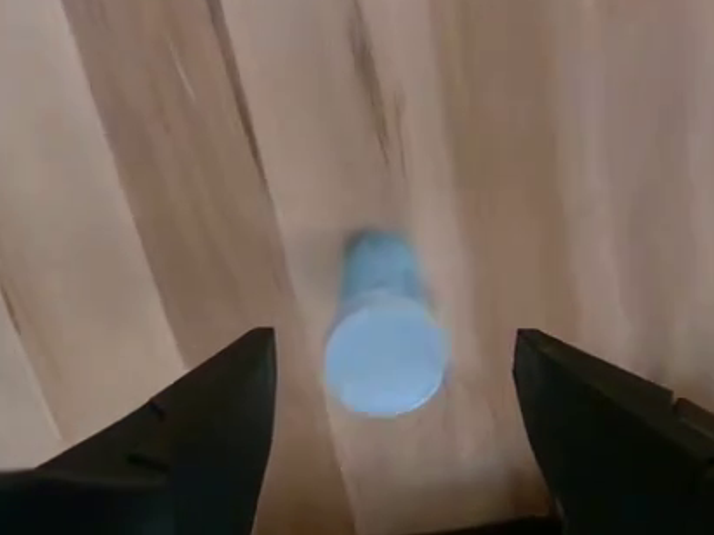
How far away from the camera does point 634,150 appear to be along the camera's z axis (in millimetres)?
164

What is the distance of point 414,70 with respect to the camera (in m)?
0.159

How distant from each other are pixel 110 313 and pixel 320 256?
0.074 meters

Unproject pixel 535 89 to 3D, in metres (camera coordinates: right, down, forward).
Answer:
(0.051, -0.051, 0.160)

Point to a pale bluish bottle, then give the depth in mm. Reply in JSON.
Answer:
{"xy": [383, 348], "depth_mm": 121}

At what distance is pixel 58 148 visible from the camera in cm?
17.1

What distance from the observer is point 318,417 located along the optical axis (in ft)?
0.650

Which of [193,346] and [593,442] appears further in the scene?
[193,346]

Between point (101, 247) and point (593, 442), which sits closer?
point (593, 442)

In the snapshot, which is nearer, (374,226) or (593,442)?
(593,442)

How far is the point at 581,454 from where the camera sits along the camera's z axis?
3.22 inches

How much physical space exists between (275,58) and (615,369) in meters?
0.123

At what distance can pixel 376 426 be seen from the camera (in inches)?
7.81

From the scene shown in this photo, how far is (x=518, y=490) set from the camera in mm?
205

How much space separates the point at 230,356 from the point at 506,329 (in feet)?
0.379

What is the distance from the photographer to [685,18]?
0.152 m

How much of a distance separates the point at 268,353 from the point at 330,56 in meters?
0.098

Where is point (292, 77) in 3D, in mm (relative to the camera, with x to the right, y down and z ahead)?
(-19, -55, 161)
